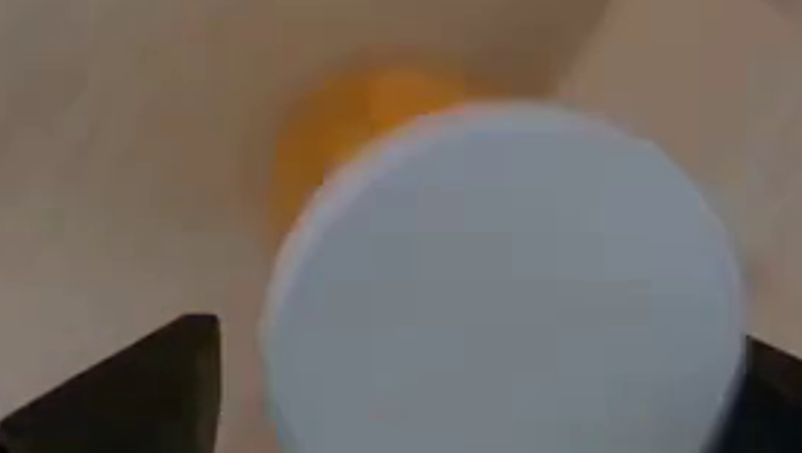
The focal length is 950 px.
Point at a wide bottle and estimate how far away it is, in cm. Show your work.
Pixel: (503, 330)
Opposite edges: (266, 307), (740, 350)
Size in pixels = √((740 − 266)² + (350 − 307)²) = 476 px
Real size ≈ 4.2 cm
Depth = focal length × real size ÷ size in pixels = 950 × 4.2 ÷ 476 = 8.4 cm
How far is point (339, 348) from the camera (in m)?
0.078
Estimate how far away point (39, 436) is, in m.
0.075
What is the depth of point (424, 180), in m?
0.077
